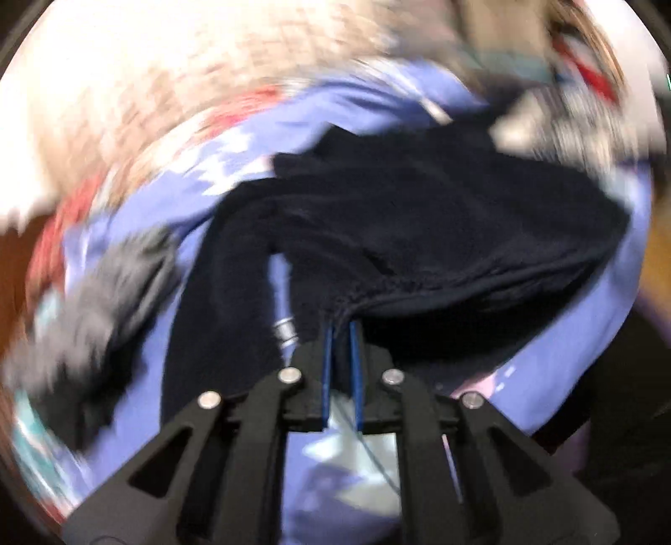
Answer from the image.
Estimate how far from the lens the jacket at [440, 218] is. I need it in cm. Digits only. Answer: 26
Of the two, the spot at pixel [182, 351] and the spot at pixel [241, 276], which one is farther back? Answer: spot at pixel [241, 276]
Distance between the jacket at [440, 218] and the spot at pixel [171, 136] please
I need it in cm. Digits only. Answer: 72
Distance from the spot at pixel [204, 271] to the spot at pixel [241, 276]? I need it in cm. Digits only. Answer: 6
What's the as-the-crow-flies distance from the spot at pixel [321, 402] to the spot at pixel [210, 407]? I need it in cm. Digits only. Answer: 3
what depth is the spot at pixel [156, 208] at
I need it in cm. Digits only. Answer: 48
